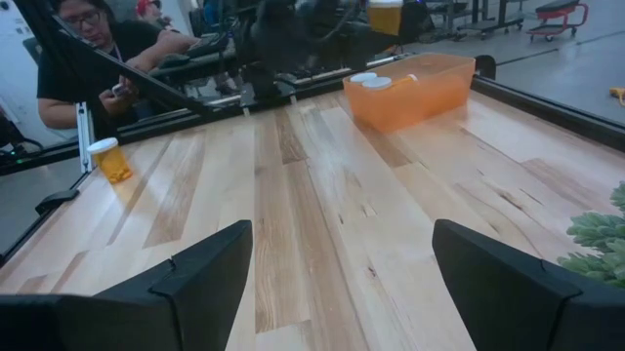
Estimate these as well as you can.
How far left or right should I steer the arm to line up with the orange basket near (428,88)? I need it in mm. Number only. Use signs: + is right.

+163

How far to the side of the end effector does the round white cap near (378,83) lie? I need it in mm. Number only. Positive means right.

+89

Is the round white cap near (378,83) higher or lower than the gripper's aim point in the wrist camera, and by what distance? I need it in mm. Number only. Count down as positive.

-21

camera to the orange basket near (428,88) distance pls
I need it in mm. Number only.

479

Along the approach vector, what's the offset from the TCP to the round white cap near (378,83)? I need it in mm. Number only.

417

